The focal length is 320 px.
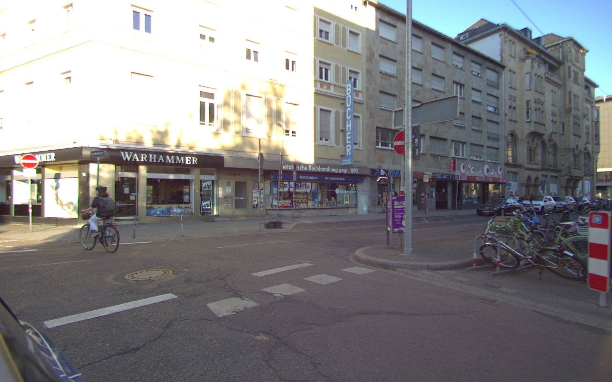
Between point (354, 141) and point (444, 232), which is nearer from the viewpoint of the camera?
point (444, 232)

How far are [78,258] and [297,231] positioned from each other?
8.62 metres

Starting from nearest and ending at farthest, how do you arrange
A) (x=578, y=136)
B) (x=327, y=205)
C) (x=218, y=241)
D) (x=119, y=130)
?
(x=218, y=241) → (x=119, y=130) → (x=327, y=205) → (x=578, y=136)

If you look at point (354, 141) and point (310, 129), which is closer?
point (310, 129)

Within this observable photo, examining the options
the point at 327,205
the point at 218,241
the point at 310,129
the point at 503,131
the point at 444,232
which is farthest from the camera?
the point at 503,131

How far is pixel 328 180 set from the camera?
73.8 feet

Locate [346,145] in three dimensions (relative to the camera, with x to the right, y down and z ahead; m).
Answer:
(3.25, -3.18, 23.07)

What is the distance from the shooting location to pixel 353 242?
10227 mm

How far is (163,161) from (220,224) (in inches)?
167

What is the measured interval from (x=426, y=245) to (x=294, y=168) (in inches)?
522

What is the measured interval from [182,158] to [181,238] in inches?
235

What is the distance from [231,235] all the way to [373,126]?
55.5 feet

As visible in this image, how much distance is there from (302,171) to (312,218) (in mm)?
3189

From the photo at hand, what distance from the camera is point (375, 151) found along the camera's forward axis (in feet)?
83.7

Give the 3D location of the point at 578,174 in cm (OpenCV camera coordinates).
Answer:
(4182, -228, 4797)

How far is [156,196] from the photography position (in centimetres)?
2084

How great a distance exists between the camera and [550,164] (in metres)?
44.7

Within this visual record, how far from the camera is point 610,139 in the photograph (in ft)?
238

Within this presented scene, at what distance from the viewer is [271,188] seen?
67.2 feet

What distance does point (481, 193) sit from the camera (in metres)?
34.4

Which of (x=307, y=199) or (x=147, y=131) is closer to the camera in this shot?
(x=147, y=131)

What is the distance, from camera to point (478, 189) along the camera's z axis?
34491 mm

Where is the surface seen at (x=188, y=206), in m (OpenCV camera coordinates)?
(-7.48, 1.08, 21.17)
